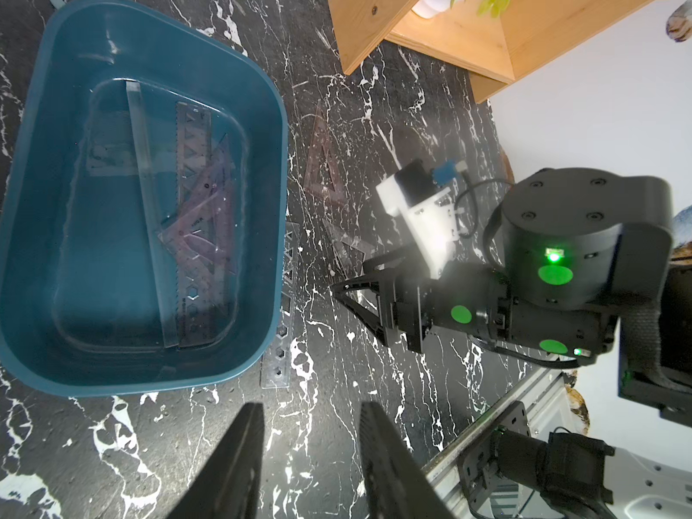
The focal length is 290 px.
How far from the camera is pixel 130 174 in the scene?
22.3 centimetres

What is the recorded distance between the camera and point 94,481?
190 mm

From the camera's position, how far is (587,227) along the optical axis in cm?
15.8

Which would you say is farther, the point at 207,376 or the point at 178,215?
the point at 178,215

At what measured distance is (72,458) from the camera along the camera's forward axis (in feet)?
0.604

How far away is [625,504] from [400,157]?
1.535 feet

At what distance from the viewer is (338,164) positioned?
1.217 feet

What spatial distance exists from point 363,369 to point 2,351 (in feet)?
1.004

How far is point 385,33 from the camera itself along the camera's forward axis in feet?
1.138

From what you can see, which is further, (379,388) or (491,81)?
(491,81)

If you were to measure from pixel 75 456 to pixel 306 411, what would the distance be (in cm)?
18.8

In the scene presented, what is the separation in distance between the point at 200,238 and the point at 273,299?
0.092 meters

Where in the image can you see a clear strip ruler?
(149, 215)

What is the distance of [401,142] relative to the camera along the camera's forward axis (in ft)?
1.497

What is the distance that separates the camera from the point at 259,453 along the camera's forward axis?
0.273ft

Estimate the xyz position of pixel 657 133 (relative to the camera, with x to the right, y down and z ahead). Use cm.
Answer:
(51.5, -19.7, 54.2)

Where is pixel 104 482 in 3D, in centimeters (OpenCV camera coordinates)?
(-17.5, 15.2, 19.4)

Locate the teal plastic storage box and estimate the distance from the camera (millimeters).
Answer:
(39, 234), 167 millimeters

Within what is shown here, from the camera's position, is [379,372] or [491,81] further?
[491,81]
